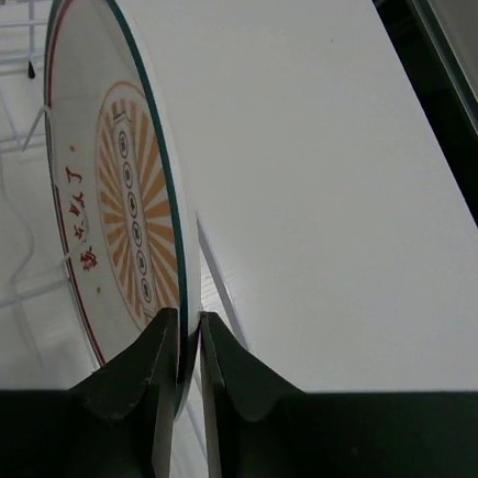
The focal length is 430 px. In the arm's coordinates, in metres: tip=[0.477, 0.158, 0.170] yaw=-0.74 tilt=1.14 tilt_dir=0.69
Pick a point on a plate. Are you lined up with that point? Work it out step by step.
Plate: pixel (125, 215)
Spot straight below the gripper: (183, 321)
Error right in the picture ≈ -0.014 m
Error up in the picture ≈ 0.054 m
Picture right, in the arm's axes = (cos(yaw), sin(yaw)) = (cos(-0.74), sin(-0.74)) = (0.738, -0.674)
Picture up, in the arm's axes = (-sin(yaw), cos(yaw)) = (0.674, 0.738)
Move = error right · picture right + error up · picture up = -0.014 · (0.738, -0.674) + 0.054 · (0.674, 0.738) = (0.026, 0.049) m
Goal = tip + move = (0.477, 0.158) + (0.026, 0.049) = (0.503, 0.207) m
Length of the move = √(0.026² + 0.049²) = 0.055 m
Lined up (within 0.02 m)? 0.055 ≥ 0.02, so no
